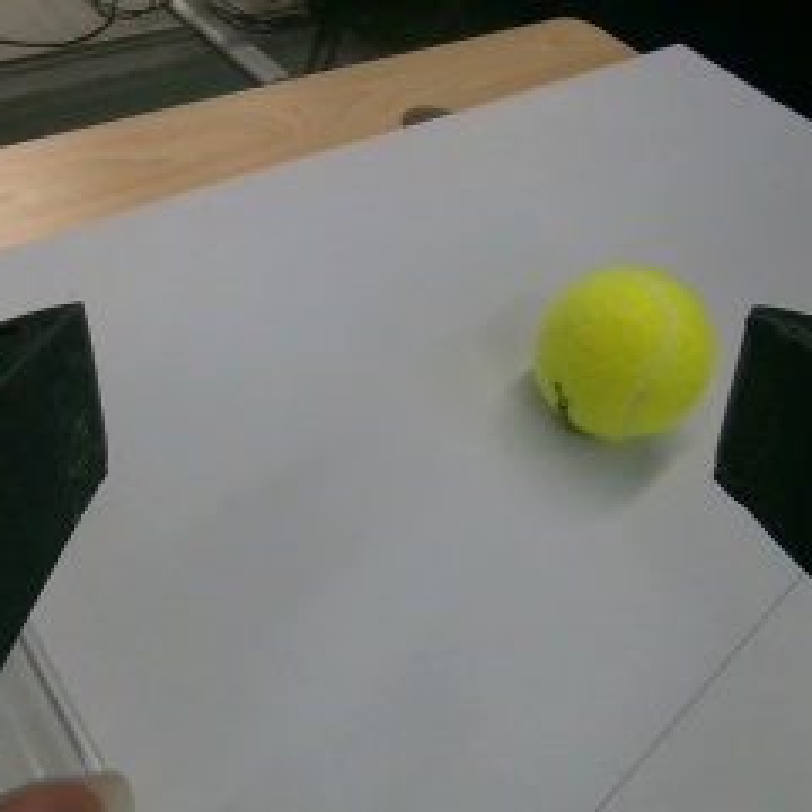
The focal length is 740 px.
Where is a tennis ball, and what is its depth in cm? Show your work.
Pixel: (627, 336)
Edges: (536, 351), (712, 351)
Span in pixels = 712 − 536 = 176 px
True span ≈ 6.2 cm
Depth = focal length × true span ÷ span in pixels = 740 × 6.2 ÷ 176 = 26.1 cm
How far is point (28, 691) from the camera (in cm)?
20.0
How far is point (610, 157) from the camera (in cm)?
45.0
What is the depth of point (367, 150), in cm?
40.5
